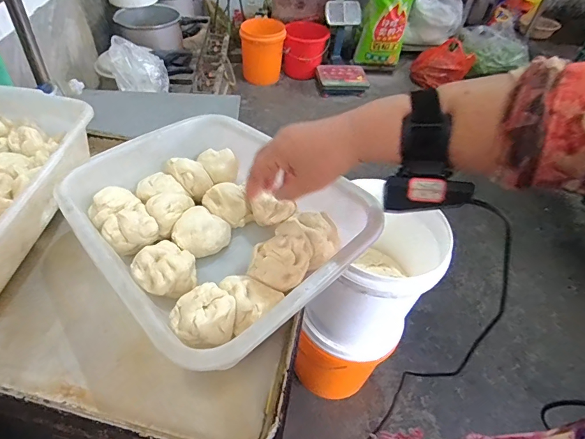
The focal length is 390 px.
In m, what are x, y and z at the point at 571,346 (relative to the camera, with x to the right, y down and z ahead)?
(1.045, 0.477, 1.562)

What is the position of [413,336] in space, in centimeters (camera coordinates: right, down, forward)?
(45.6, 44.8, 153.1)

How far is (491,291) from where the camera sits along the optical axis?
1.743 metres

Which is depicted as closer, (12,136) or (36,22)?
(12,136)

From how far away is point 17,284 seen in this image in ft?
1.449

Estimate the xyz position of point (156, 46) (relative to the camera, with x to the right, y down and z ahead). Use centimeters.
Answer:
(-68.1, -86.3, 188.2)

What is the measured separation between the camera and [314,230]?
0.440 meters

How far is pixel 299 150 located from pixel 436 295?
4.845 feet

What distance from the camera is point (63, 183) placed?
0.442 metres

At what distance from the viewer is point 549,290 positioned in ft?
6.108

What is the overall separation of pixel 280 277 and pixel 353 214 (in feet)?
0.354

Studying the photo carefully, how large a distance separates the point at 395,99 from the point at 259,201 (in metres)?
0.208

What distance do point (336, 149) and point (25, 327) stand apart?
383 millimetres

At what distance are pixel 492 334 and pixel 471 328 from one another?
0.079 m

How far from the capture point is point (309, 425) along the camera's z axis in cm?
125.6

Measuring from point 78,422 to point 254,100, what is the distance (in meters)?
2.396

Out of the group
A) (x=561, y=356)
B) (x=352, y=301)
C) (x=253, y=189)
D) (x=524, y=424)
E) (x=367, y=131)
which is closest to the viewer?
(x=367, y=131)

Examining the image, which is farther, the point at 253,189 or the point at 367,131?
the point at 253,189

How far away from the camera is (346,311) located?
1040 millimetres

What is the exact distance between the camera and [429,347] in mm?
1520

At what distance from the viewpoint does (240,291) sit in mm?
377

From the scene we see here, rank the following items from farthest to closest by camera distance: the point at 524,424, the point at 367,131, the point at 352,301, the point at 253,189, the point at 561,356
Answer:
1. the point at 561,356
2. the point at 524,424
3. the point at 352,301
4. the point at 253,189
5. the point at 367,131
